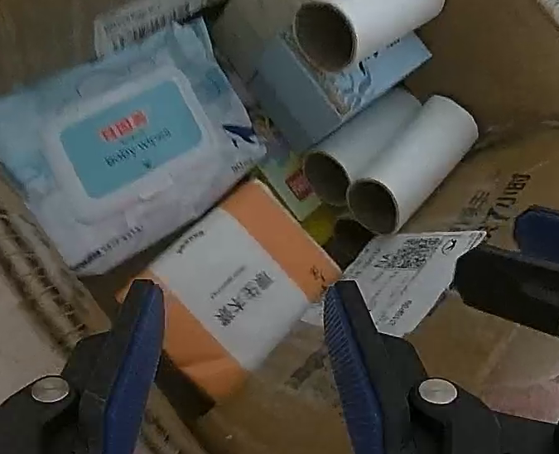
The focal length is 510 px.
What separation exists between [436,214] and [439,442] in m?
0.248

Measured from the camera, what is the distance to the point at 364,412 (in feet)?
0.273

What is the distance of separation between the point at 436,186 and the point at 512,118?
7.1 cm

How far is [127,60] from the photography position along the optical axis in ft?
0.896

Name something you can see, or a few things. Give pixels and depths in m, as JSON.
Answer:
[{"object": "paper rolls", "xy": [416, 156], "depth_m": 0.305}, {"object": "open cardboard box", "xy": [527, 12], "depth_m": 0.263}, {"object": "baby wipes pack", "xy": [118, 144], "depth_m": 0.274}, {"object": "orange-and-white tissue pack", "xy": [233, 289], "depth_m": 0.280}]

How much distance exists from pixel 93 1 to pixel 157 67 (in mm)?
69

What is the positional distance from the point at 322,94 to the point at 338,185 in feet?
0.261

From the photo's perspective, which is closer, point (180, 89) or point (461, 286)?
point (461, 286)

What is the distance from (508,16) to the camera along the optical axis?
0.898ft

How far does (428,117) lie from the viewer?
0.325 metres

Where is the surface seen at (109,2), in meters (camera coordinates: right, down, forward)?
(-0.085, -0.112, 0.228)

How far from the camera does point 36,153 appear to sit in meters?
0.249

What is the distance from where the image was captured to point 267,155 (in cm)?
33.5

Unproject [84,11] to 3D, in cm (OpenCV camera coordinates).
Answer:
(-9.6, -10.4, 22.1)

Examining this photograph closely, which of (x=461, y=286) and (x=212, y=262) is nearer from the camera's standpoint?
(x=461, y=286)

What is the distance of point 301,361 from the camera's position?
0.829 feet

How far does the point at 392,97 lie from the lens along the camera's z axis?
0.348 meters

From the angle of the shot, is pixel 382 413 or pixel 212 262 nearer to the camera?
pixel 382 413
